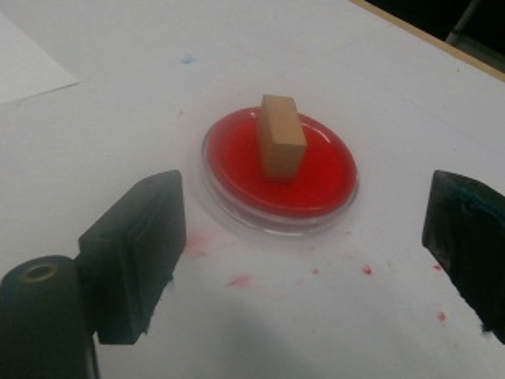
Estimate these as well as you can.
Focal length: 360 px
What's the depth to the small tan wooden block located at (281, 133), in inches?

About 5.9 inches

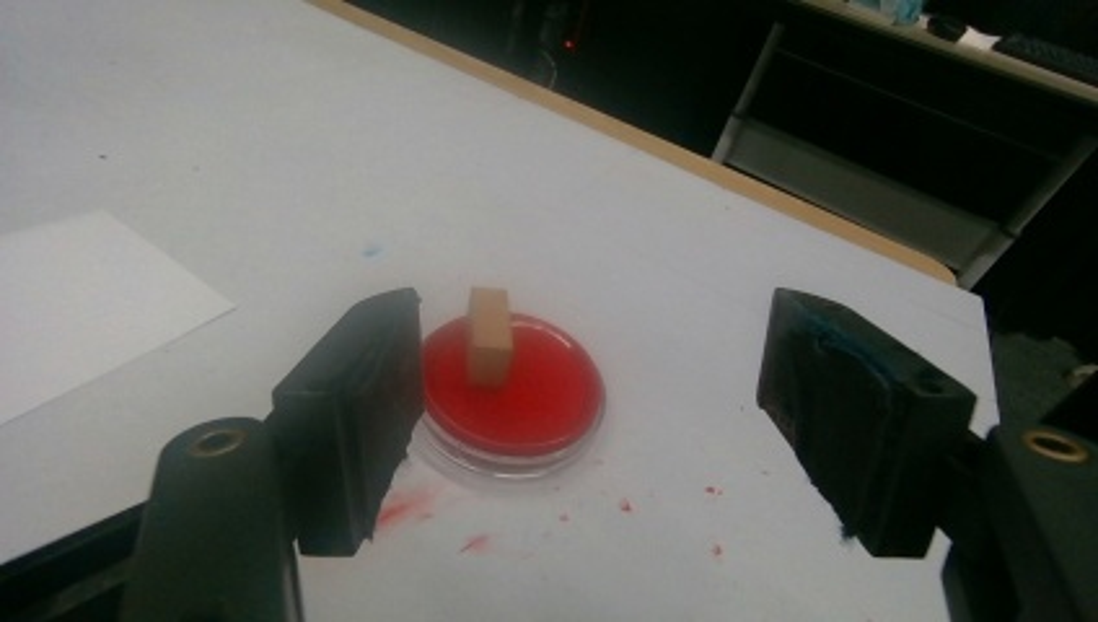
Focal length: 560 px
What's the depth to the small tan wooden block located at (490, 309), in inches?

About 8.7 inches

